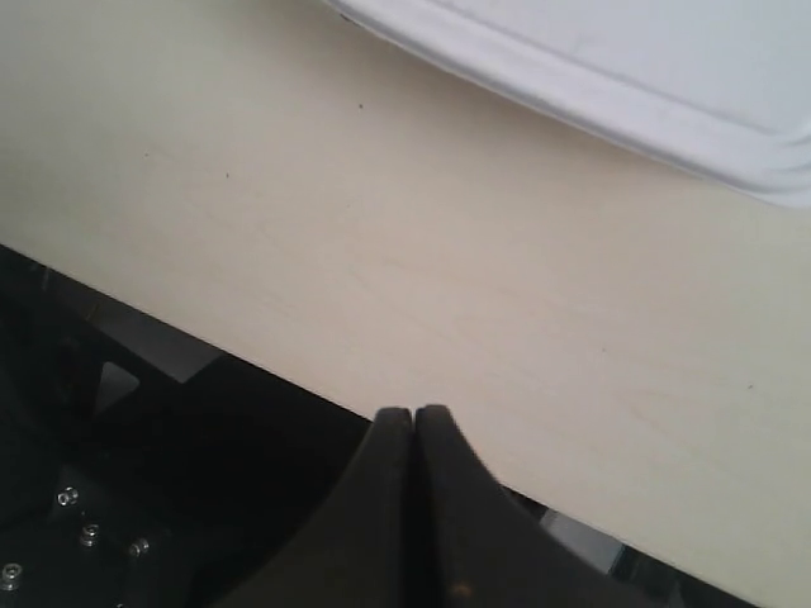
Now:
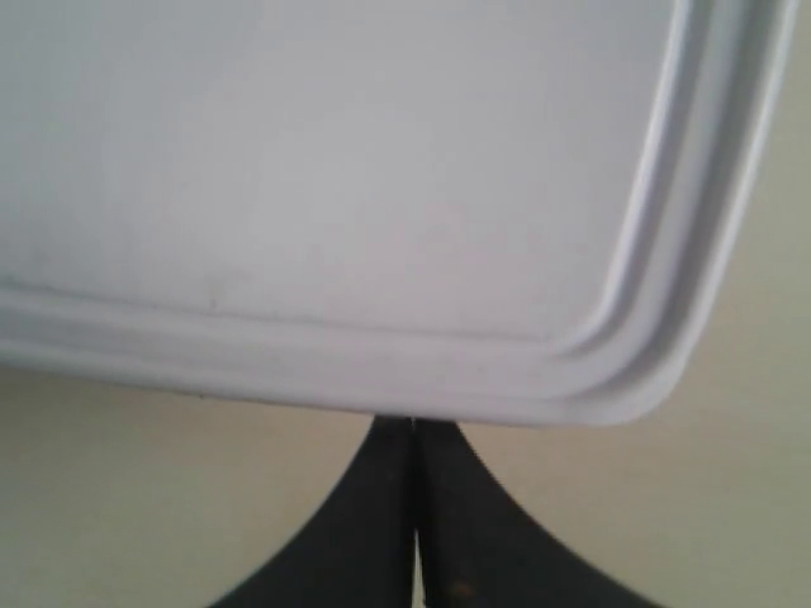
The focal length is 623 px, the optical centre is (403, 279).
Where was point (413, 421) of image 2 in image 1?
on the gripper
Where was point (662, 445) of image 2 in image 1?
out of view
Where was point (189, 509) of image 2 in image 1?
[520, 170]
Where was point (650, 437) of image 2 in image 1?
out of view
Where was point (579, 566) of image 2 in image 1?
on the gripper
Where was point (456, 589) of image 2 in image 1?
on the gripper
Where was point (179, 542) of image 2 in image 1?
[503, 197]
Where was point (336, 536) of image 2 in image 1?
on the gripper
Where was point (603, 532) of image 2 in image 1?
out of view
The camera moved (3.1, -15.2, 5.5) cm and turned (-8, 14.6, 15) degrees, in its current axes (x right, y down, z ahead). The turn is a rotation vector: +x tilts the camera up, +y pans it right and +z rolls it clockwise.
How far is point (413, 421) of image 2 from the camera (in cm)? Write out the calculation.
Same point in image 1: it moves with the camera, so can't triangulate
Depth by eye ≈ 10.8 cm
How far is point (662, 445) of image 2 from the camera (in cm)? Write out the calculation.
Same point in image 1: out of view, so can't triangulate
Depth by eye ≈ 16.9 cm
